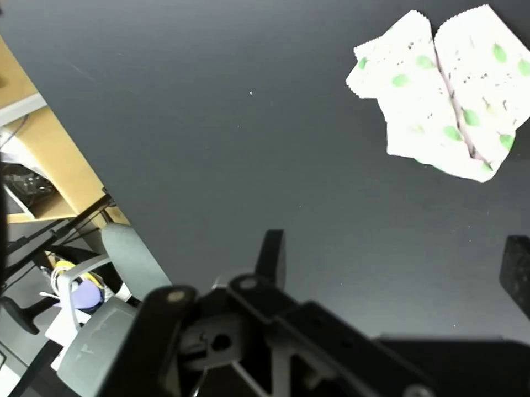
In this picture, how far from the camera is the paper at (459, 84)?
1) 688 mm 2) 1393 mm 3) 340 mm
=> 3)
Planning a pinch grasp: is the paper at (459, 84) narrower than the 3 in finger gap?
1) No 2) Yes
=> 1)
